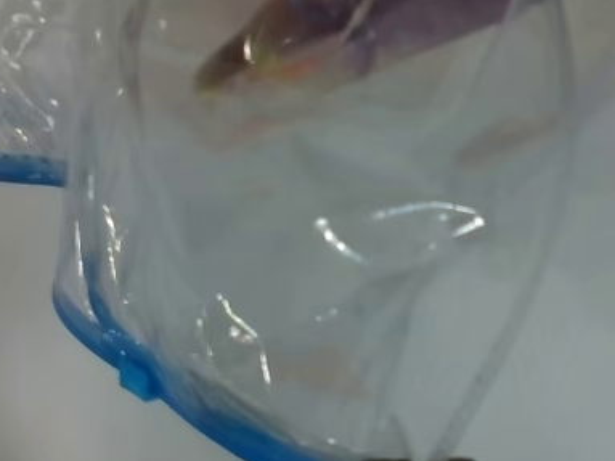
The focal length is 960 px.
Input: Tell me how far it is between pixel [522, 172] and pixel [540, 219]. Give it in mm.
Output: 12 mm
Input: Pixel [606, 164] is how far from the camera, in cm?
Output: 21.2 cm
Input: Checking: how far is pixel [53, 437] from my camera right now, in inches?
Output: 18.3 in
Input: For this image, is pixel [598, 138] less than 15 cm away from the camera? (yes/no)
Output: no
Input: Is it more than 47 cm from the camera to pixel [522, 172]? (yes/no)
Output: no
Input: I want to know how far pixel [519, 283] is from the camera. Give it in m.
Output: 0.233 m
